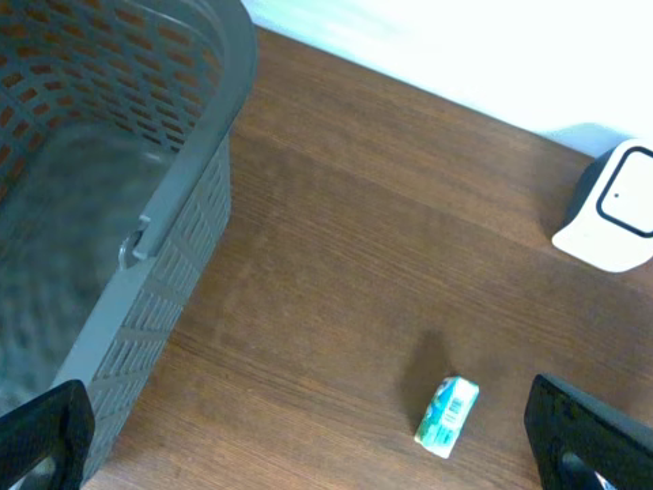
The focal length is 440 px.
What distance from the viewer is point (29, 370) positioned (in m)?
0.444

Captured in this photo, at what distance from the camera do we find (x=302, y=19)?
572 millimetres

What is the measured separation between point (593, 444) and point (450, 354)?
45.0 centimetres

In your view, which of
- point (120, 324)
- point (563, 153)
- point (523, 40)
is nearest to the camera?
point (120, 324)

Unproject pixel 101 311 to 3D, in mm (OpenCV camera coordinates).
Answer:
(-113, 33, 216)

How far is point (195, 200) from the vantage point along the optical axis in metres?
0.302

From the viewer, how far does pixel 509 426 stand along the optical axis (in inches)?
19.10

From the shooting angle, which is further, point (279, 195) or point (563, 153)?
point (563, 153)

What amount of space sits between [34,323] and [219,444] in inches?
9.24

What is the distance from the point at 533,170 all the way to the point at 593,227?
0.114 m

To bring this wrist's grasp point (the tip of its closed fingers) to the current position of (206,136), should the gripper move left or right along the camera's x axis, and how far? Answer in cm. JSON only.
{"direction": "left", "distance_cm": 6.1}

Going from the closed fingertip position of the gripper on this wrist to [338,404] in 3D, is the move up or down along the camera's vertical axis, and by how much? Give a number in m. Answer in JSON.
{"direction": "down", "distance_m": 0.140}

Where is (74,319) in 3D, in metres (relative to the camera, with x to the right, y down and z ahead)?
(-0.269, 0.079, 0.460)

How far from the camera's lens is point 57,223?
483 millimetres

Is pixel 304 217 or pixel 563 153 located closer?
pixel 304 217

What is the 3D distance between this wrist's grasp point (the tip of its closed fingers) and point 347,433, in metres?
0.414

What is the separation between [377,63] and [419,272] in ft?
0.934

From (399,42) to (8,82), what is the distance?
427 millimetres

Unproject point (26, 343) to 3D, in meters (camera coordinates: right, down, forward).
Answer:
(-0.315, 0.104, 0.451)

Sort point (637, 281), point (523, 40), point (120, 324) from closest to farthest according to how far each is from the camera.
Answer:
point (120, 324) → point (523, 40) → point (637, 281)

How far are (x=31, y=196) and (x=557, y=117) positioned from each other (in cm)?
62.8

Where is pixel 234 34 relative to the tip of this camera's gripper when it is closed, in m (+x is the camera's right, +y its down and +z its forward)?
(-0.049, -0.155, 0.158)

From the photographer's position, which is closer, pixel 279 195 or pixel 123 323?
pixel 123 323

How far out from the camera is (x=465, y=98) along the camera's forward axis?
1.911 ft

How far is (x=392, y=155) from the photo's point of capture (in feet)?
1.846

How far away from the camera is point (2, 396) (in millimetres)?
437

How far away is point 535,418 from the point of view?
91mm
